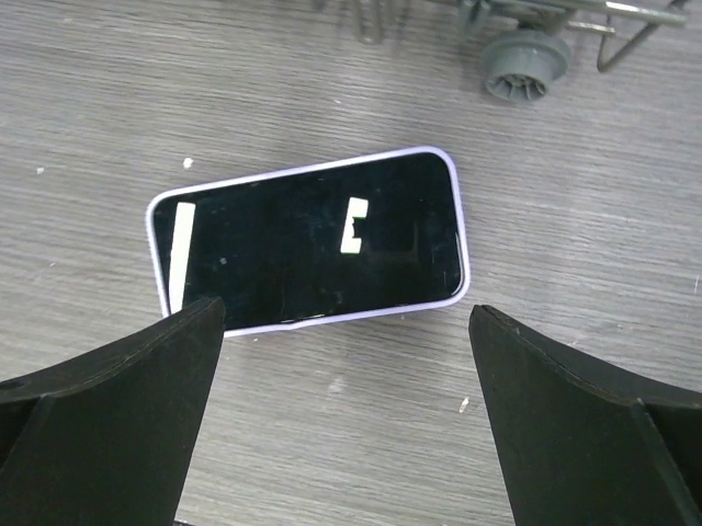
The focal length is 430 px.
**What's the straight distance from the surface at (263, 69) over to the surface at (394, 480) in mm? Roughly is fine.**
Around 218 mm.

**How far is the surface at (255, 302) from me, looking through this camera in mm? Roughly is fine.**
Around 207 mm.

**Which has more distance from the camera: the surface at (592, 437) or the surface at (509, 149)?**
The surface at (509, 149).

